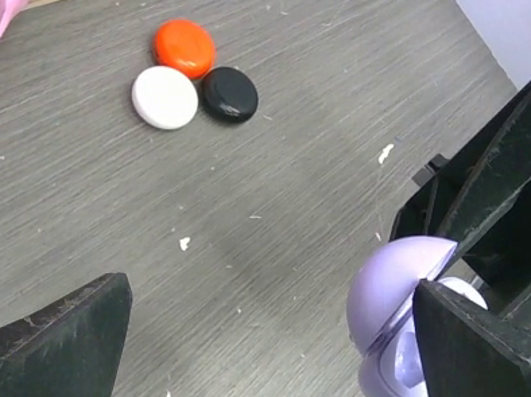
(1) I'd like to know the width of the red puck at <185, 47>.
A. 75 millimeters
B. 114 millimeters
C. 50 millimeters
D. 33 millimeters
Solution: C
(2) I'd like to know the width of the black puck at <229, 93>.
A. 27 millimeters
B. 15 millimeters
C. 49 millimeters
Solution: C
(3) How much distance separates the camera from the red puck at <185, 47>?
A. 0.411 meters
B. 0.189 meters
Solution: A
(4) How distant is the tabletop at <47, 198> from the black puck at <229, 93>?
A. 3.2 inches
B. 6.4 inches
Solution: B
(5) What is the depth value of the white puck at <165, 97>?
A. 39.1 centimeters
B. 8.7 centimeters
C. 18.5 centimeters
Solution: A
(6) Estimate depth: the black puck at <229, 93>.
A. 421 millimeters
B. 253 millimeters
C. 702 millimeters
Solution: A
